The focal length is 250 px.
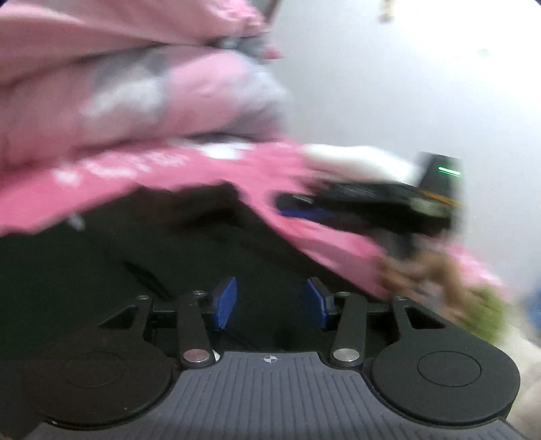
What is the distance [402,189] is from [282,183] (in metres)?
0.26

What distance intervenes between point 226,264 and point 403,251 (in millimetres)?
167

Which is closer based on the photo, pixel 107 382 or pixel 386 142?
pixel 107 382

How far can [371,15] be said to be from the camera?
102.9 centimetres

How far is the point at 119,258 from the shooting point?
18.0cm

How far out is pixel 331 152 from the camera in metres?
0.40

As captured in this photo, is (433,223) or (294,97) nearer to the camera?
(433,223)

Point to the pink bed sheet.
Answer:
[304,223]

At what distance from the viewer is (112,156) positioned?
11.96 inches

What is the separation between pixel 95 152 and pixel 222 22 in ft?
1.15

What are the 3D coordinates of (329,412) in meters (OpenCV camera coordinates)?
(0.012, 0.042, 0.043)

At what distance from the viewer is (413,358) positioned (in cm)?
5.6

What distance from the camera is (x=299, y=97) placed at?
146.8cm

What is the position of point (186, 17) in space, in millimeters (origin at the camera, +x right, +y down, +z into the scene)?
(-139, -329, 291)

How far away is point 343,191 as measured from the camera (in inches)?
8.06

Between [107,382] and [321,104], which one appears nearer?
[107,382]

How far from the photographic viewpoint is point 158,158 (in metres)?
0.35

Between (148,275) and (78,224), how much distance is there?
0.311 ft
